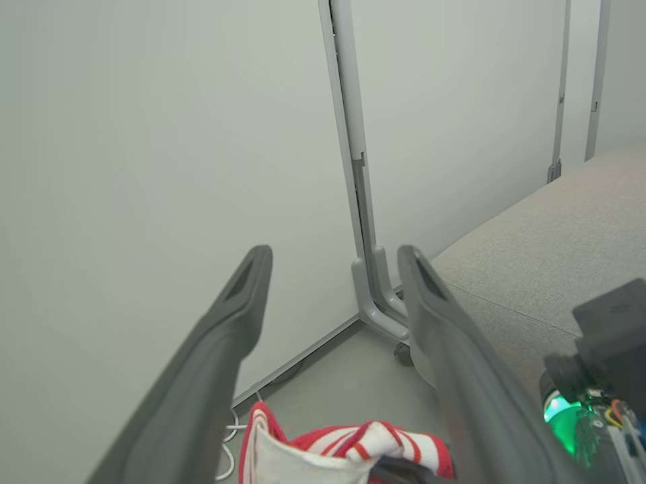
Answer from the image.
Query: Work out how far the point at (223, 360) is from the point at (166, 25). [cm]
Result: ~59 centimeters
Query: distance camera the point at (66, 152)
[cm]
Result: ~47 centimeters
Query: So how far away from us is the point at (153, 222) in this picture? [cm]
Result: ~56 centimeters
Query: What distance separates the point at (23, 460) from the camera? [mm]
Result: ~546 millimeters
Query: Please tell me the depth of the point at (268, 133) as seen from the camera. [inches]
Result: ~25 inches
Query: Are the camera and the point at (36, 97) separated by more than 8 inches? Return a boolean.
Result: true
